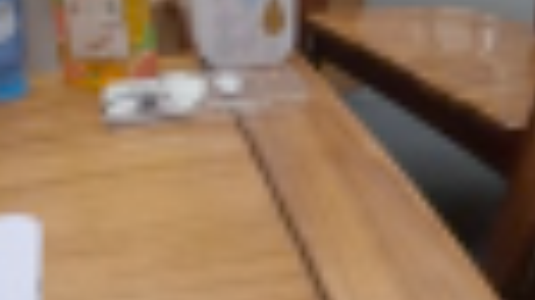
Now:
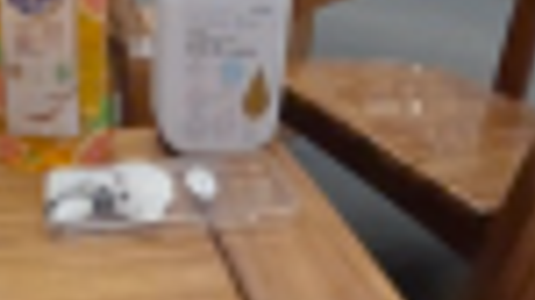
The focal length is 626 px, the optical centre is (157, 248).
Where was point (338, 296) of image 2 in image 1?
[335, 156]
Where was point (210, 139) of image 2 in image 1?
[238, 54]
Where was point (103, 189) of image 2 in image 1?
[149, 92]
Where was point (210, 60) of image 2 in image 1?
out of view
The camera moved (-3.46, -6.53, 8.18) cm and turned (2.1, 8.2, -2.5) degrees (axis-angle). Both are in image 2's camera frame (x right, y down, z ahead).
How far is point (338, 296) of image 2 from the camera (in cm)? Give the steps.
Match in image 1: (335, 156)
Lens distortion: too large to triangulate
Estimated depth ≈ 31.6 cm
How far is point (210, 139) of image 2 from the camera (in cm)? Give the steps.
Match in image 1: (238, 54)
Lens distortion: too large to triangulate
Estimated depth ≈ 43.1 cm
